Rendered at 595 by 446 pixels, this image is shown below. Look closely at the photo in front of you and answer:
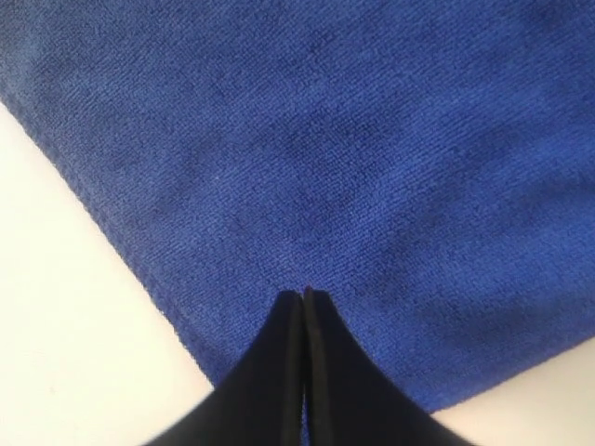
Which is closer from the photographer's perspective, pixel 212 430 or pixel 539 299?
pixel 212 430

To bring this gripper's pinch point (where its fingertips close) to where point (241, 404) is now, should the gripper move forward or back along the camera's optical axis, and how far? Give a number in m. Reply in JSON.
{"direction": "back", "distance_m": 0.051}

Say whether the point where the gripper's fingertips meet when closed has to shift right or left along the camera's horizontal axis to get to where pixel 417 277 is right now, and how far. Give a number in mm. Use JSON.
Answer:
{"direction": "right", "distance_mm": 34}

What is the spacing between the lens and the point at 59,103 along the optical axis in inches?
5.83

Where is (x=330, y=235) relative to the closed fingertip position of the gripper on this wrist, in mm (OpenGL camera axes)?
(9, 22, -16)

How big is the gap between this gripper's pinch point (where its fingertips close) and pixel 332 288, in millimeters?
21

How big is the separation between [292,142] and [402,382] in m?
0.080

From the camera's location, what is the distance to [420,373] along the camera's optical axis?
0.459 feet

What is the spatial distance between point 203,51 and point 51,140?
0.197 feet

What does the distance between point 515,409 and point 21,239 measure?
0.186m

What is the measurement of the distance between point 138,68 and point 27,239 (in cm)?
8.8

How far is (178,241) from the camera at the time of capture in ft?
0.481

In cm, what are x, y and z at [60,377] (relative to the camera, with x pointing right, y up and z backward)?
(-9.5, -7.1, -18.7)

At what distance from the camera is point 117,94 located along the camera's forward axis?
14.4 centimetres

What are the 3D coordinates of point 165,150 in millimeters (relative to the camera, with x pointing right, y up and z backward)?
(-41, 16, -144)

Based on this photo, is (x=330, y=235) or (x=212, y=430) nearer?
(x=212, y=430)

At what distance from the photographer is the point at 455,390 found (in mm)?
140

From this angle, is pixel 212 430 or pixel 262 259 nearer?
pixel 212 430

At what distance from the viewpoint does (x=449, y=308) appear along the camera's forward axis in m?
0.134

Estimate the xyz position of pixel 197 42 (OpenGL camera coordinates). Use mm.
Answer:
(-29, 47, -136)

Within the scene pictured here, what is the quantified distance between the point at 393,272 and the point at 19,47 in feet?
0.450

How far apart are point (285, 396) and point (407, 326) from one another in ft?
0.247

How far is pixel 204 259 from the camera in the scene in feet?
0.477

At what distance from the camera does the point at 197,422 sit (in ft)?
0.212

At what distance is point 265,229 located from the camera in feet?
0.461
